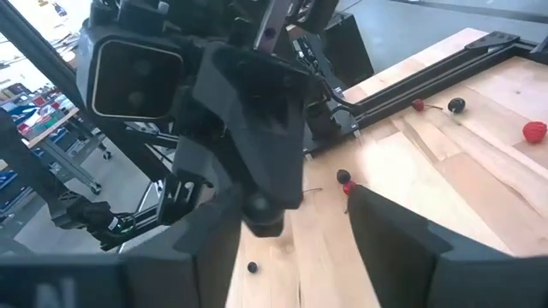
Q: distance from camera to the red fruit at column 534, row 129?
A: 35.0 cm
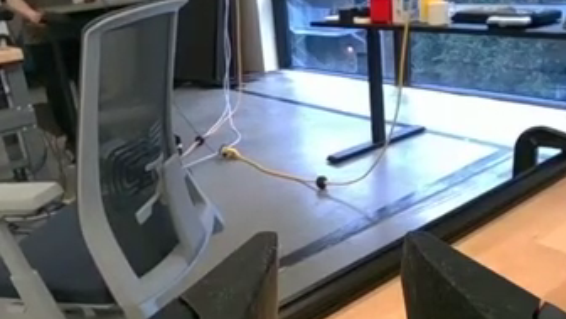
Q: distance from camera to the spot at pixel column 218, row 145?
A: 345.1 cm
